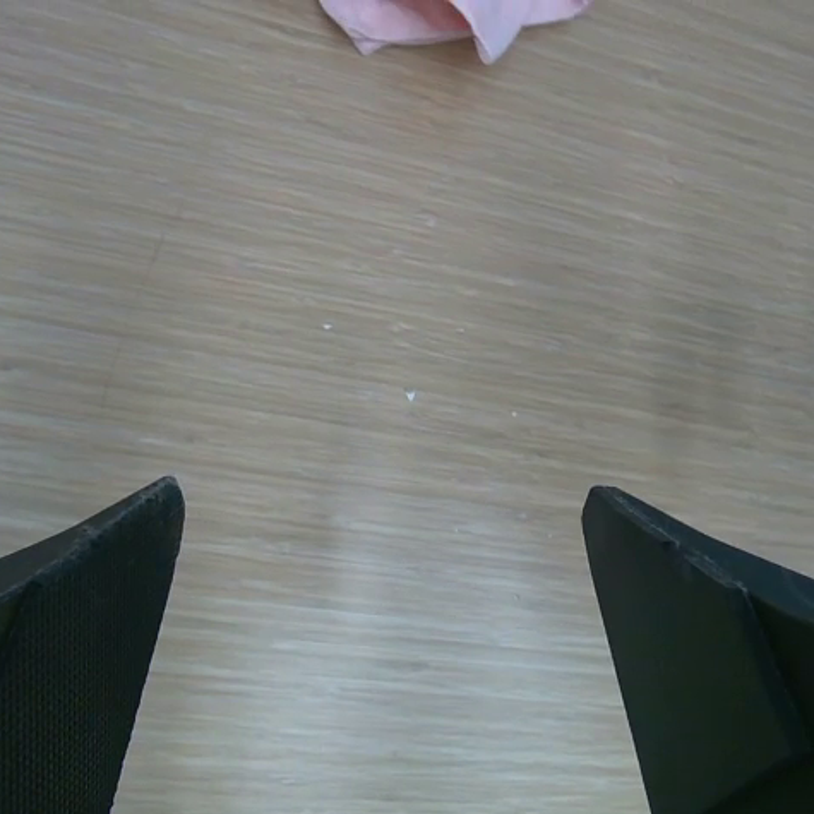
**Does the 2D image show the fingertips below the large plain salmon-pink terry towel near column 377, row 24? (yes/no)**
yes

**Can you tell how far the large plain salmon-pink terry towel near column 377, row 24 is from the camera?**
42.8 centimeters

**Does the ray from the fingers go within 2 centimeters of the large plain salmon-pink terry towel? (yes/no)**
no

